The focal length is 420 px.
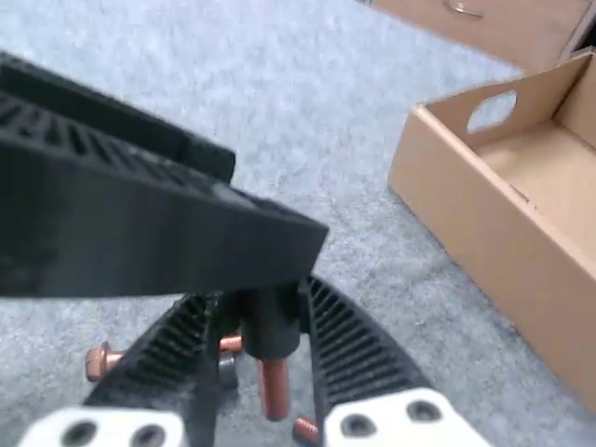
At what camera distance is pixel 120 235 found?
2.86 inches

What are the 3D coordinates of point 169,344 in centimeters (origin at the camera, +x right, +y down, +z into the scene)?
(-2.8, 2.9, 9.6)

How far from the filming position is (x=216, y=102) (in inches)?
14.09

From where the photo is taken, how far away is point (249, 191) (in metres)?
0.297

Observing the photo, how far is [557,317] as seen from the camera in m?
0.217

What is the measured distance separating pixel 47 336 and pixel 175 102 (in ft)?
0.682

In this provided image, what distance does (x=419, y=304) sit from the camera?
9.50 inches

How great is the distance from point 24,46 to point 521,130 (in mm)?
458

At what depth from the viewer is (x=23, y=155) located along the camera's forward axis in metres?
0.060

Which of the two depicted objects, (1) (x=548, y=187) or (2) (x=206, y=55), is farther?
(2) (x=206, y=55)

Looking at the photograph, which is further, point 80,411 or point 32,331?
point 32,331

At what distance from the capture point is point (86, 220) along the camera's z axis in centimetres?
6.8

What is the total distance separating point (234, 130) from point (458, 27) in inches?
36.08

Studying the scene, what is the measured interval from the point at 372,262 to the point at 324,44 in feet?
0.829

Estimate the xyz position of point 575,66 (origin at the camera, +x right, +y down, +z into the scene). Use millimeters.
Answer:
(204, -109, 303)

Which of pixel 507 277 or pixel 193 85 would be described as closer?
pixel 507 277

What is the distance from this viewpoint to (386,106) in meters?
0.354

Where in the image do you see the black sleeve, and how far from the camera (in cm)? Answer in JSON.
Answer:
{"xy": [271, 326], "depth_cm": 12.4}
